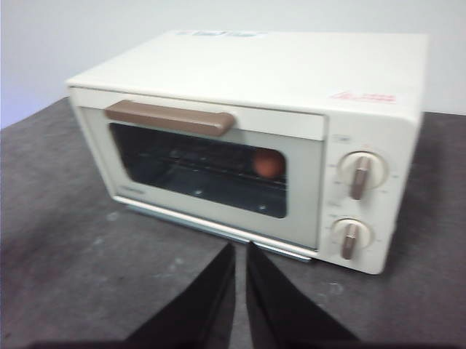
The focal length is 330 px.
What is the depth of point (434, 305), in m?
0.330
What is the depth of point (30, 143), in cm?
68.9
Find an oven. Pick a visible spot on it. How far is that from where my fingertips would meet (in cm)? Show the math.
Where the fingertips would meet: at (241, 252), depth ~ 12.3 cm
Oven: at (291, 73), depth ~ 31.8 cm
Ahead = object depth - fingertip depth = 31.8 - 12.3 = 19.5 cm
Right of the fingertips ~ 5.0 cm
Down from the fingertips ~ -12.7 cm
Distance = sqrt(ahead**2 + right**2 + down**2) = sqrt(19.5**2 + 5.0**2 + (-12.7)**2) = 23.8 cm
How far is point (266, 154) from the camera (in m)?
0.328
